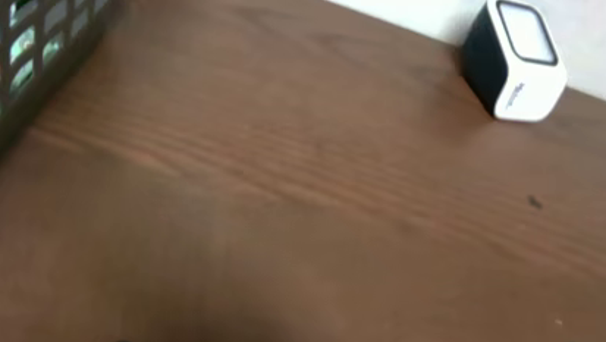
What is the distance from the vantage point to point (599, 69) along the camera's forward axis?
63.3 centimetres

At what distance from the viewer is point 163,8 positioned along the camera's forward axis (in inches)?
18.69

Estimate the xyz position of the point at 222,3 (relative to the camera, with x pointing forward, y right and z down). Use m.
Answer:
(0.512, -0.082, -0.173)

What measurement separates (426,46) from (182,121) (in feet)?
1.16

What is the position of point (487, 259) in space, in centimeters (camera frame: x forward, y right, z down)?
(36.1, 14.5, 6.9)

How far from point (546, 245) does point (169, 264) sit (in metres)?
0.31

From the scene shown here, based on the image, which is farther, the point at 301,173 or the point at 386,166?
the point at 386,166

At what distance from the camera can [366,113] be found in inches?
17.73

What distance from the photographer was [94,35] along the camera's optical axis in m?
0.39

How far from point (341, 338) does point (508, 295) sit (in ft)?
0.47

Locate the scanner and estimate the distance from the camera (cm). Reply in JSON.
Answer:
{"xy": [514, 59], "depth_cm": 48.8}

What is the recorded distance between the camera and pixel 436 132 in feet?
1.52

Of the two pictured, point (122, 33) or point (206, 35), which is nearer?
point (122, 33)

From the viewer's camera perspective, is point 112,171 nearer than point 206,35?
Yes

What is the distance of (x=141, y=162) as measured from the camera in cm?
33.1

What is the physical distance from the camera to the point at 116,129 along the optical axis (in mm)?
345

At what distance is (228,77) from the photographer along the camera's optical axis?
42.7cm

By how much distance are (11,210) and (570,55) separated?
0.65 metres
